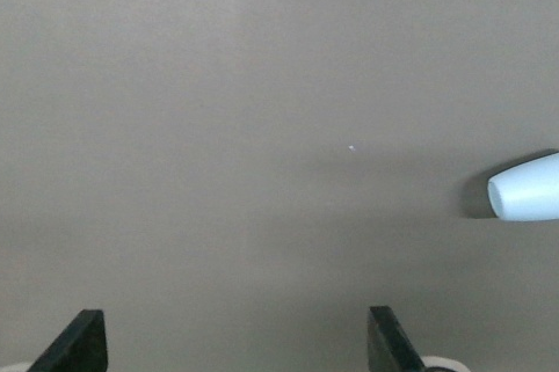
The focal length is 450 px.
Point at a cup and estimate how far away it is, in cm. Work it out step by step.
Pixel: (550, 187)
Edge pixels: (542, 158), (554, 220)
Size in the image = √((554 - 542)² + (220 - 158)²) = 63 px
Real size ≈ 7.2 cm
Distance = focal length · real size / size in the image = 450 · 7.2 / 63 = 51.4 cm
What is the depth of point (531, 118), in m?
0.541
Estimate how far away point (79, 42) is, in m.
0.534
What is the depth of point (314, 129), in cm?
55.2
